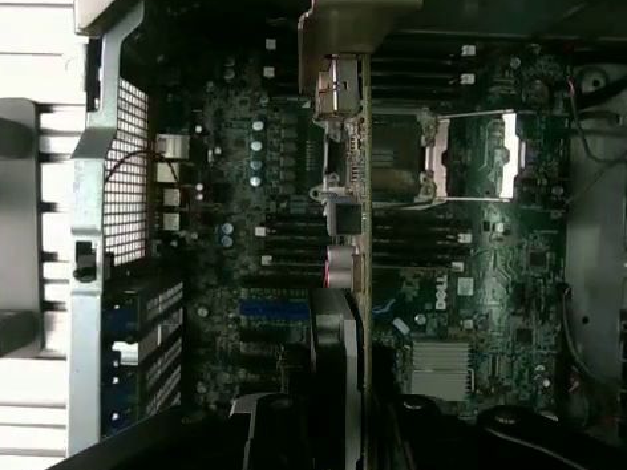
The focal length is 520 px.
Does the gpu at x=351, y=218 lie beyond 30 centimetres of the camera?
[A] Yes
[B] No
B
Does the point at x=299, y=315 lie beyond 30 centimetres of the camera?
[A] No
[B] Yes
B
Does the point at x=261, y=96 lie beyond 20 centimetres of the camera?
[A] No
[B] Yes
B
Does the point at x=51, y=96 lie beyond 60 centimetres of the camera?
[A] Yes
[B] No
B
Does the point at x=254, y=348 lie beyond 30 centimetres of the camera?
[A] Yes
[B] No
A
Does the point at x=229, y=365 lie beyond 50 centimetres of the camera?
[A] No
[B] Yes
A
